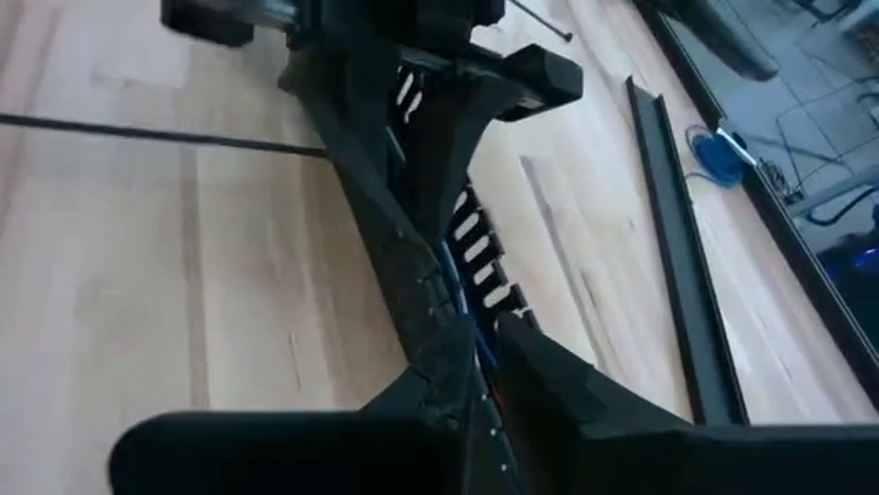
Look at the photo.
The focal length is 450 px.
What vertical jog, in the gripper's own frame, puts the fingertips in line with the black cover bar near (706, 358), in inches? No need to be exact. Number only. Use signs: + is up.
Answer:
-6
